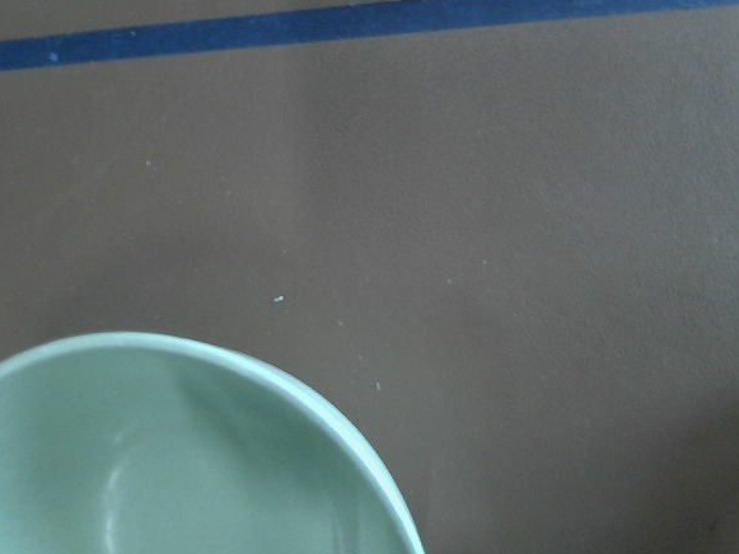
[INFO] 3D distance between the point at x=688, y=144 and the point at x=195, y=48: 149 millimetres
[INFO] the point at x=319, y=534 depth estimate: 174 millimetres
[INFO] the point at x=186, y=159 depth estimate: 184 millimetres
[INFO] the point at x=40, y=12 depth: 191 millimetres
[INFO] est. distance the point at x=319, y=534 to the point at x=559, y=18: 165 millimetres
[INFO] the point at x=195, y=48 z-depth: 183 millimetres
